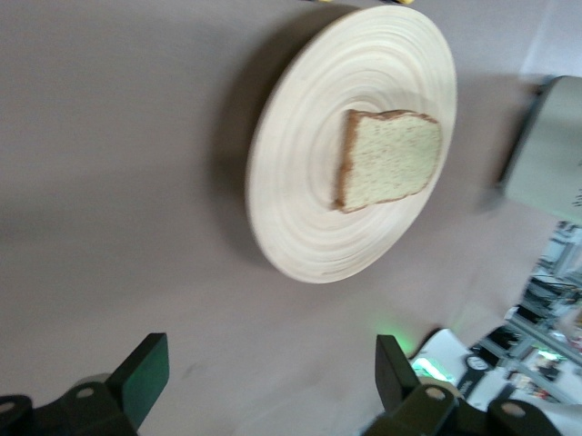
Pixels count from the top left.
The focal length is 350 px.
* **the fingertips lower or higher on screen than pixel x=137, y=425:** higher
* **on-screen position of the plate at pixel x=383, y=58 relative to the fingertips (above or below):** above
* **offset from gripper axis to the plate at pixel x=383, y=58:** right: 100 mm and up: 209 mm
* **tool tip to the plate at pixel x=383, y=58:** 311 mm
